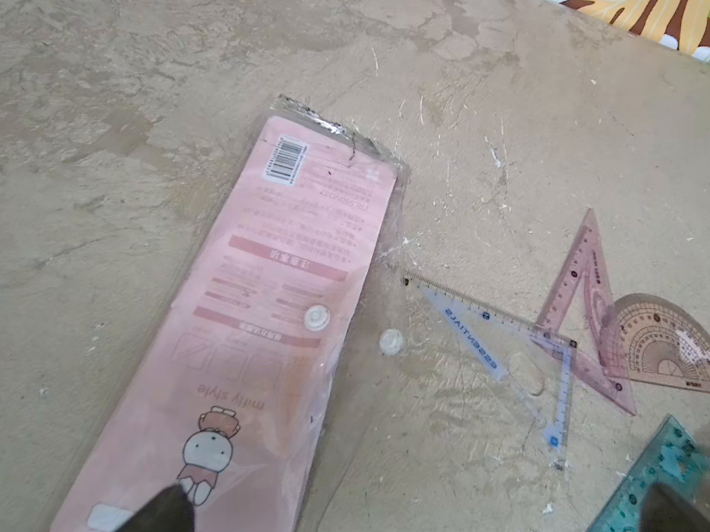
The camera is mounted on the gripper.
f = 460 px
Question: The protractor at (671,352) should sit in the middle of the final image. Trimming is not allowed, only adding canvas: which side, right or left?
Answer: right

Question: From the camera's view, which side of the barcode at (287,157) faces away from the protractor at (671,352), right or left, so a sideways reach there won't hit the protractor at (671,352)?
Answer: left

